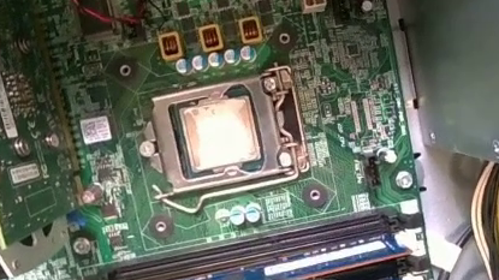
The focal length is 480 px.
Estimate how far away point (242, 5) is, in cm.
21.8
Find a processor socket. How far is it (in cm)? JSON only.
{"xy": [223, 135], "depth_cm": 21.8}
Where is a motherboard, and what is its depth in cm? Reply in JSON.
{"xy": [165, 53], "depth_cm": 21.3}
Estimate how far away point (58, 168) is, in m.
0.20
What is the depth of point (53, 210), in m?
0.19
